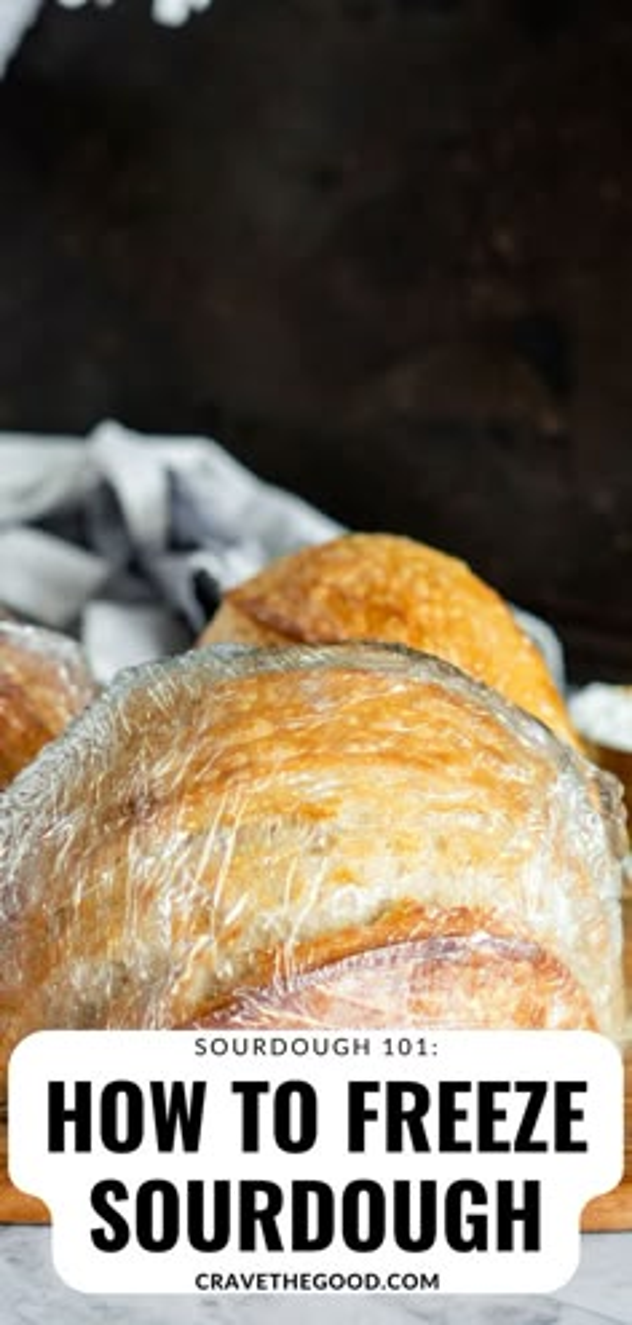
Let me know the depth of the wrapped bread loaf located at 392,614. Give it in centimetres. Answer: 136
